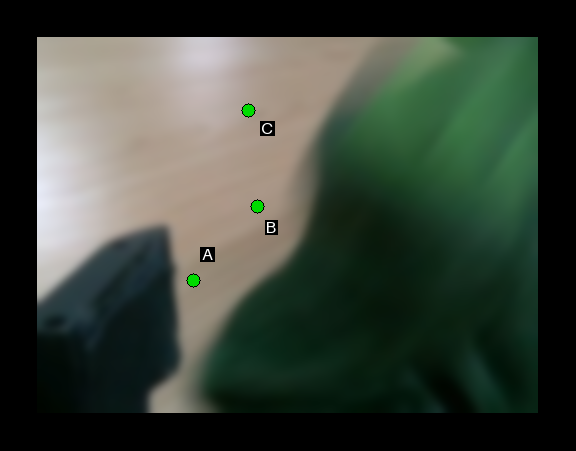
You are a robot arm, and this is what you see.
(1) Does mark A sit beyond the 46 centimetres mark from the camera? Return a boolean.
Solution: False
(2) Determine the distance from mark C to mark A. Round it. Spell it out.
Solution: Seventeen centimetres.
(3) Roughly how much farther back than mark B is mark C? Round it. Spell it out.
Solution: Nine centimetres.
